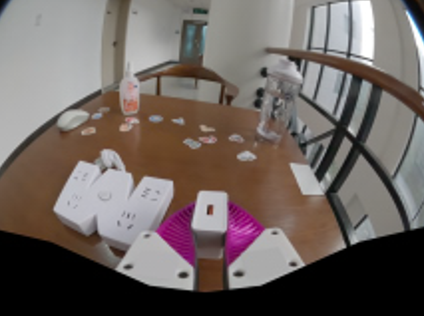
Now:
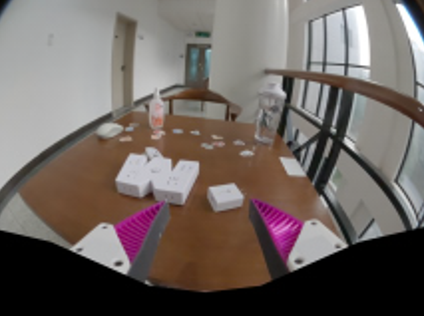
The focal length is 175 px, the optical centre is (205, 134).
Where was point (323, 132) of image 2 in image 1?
[339, 129]
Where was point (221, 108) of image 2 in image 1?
[216, 88]
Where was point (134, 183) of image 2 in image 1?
[73, 219]
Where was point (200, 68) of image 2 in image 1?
[196, 45]
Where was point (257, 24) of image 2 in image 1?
[260, 0]
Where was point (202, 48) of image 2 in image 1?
[199, 25]
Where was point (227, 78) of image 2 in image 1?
[224, 55]
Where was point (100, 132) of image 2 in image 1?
[60, 122]
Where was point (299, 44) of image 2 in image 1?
[300, 28]
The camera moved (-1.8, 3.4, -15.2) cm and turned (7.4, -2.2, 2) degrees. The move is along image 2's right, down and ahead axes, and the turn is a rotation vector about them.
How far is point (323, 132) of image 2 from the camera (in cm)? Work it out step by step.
In image 1: (339, 129)
Lens distortion: too large to triangulate
Depth ~ 55.4 cm
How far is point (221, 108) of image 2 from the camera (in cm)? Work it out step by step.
In image 1: (216, 88)
Lens distortion: small
With the camera's turn undone = (216, 88) rotated by (-7.4, 2.2, -2) degrees = (221, 111)
Disparity in y = 111 - 108 = 3 px, too small to triangulate
Depth ~ 181.6 cm
